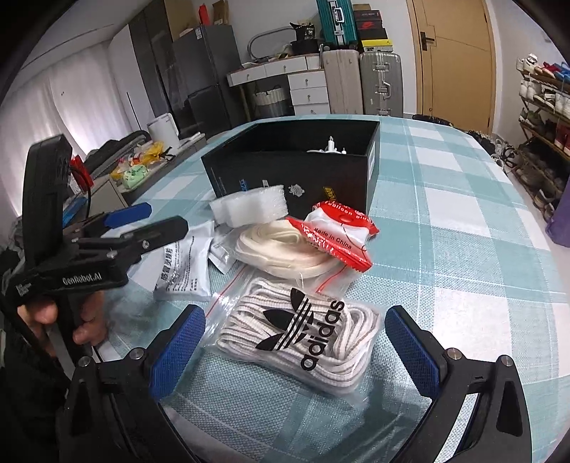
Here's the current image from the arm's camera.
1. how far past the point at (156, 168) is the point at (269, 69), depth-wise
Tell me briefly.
Roughly 27.7 inches.
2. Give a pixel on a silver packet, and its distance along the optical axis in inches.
(182, 271), 7.3 inches
